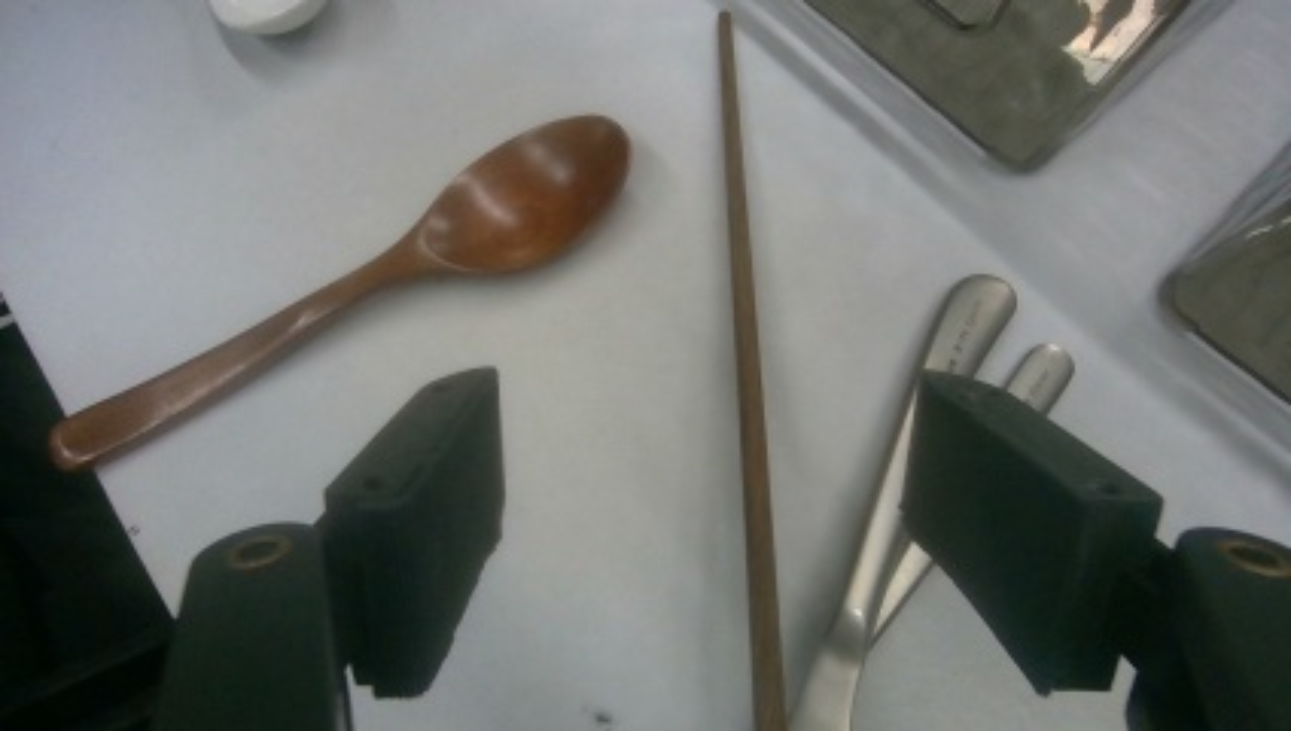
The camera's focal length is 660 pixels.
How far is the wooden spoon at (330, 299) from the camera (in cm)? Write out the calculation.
Real size ≈ 17.9 cm
Edges: (50, 439), (628, 151)
Size in pixels = √((628 − 50)² + (439 − 151)²) = 646 px
Depth = focal length × real size ÷ size in pixels = 660 × 17.9 ÷ 646 = 18.3 cm
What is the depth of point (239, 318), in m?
0.199
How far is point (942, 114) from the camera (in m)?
0.208
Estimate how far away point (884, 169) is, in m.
0.206
